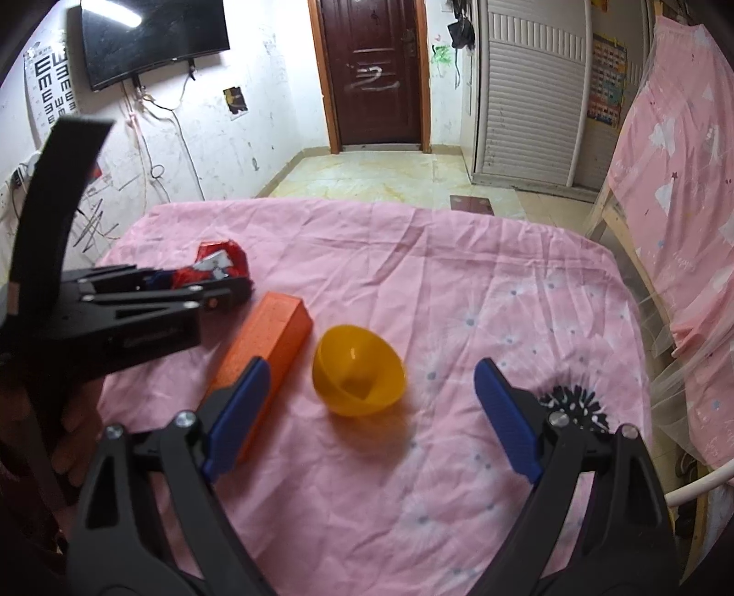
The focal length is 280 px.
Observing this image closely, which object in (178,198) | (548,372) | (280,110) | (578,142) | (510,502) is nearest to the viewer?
(510,502)

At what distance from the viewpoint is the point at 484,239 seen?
190 millimetres

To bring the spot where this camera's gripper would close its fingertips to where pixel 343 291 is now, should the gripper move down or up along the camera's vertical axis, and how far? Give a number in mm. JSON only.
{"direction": "up", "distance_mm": 35}

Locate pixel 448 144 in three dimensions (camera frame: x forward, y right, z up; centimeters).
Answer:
(216.9, 66.9, 126.3)

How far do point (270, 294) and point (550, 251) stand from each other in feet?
0.627

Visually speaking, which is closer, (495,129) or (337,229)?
(337,229)

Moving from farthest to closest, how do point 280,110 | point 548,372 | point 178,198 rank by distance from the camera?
point 280,110 > point 178,198 > point 548,372

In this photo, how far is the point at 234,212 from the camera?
25.9 cm

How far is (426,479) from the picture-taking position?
0.099m

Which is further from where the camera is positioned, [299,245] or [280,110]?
[280,110]

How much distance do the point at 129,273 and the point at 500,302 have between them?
242mm

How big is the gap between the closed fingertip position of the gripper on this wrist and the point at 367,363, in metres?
0.009

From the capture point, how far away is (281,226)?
23.1cm

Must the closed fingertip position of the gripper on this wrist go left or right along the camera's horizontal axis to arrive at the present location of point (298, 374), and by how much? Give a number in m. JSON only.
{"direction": "left", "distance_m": 0.040}

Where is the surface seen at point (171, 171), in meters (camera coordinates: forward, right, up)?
(1.008, -0.954, 0.561)

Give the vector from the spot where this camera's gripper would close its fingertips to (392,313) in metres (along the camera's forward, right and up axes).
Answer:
(0.032, 0.011, 0.022)

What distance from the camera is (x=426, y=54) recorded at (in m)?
1.591

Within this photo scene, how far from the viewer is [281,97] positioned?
1865 mm

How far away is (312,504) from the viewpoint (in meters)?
0.094

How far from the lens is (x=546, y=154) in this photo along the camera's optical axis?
4.892ft

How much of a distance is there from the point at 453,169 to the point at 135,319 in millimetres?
2232

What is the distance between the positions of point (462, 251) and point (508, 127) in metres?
1.791

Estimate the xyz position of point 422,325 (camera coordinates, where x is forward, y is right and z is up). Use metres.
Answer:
(0.154, 0.028, -0.020)

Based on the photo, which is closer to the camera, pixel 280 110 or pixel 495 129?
pixel 495 129

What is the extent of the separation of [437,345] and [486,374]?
0.149 feet

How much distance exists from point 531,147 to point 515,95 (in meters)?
0.383

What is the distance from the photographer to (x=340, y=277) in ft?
0.604
